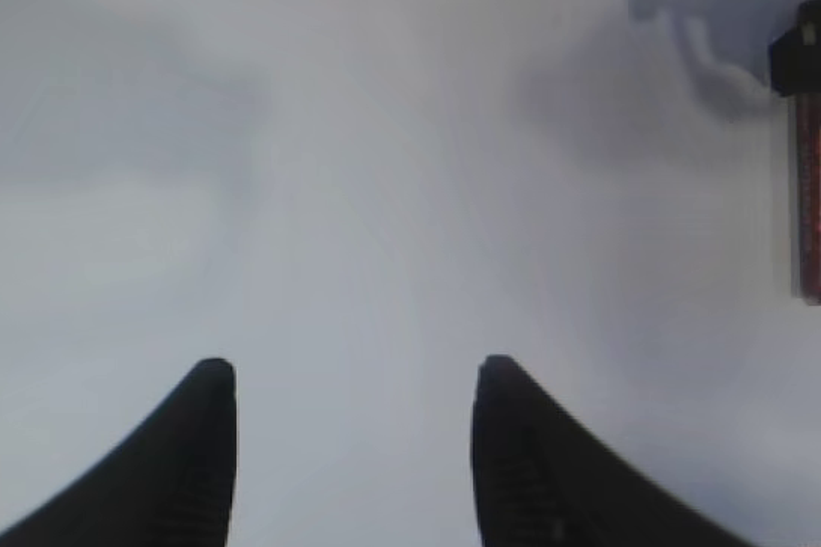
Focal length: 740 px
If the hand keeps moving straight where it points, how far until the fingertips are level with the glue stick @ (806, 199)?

Estimated 20.3 centimeters.

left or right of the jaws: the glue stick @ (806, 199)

Pretty sure it's right.

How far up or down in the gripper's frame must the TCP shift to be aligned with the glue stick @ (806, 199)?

Go 3.7 centimeters down.

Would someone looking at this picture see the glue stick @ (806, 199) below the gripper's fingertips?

No.

